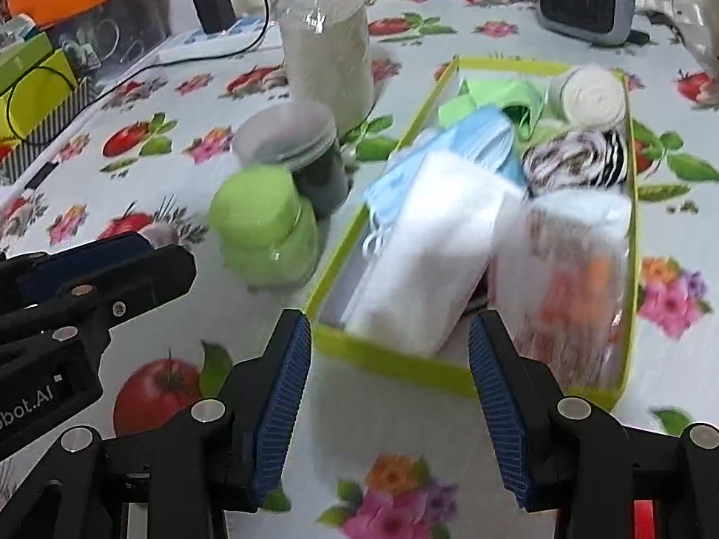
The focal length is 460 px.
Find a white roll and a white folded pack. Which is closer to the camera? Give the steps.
White roll: pixel (592, 97), depth ≈ 26.0 cm
White folded pack: pixel (433, 245), depth ≈ 20.6 cm
Comparison: 20.6 < 26.0
Closer to the camera: white folded pack
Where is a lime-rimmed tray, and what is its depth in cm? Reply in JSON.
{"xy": [389, 361], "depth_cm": 20.6}
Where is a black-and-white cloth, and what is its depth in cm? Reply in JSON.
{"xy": [574, 160], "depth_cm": 24.4}
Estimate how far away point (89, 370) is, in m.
0.087
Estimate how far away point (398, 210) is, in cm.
22.8
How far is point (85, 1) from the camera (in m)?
0.541
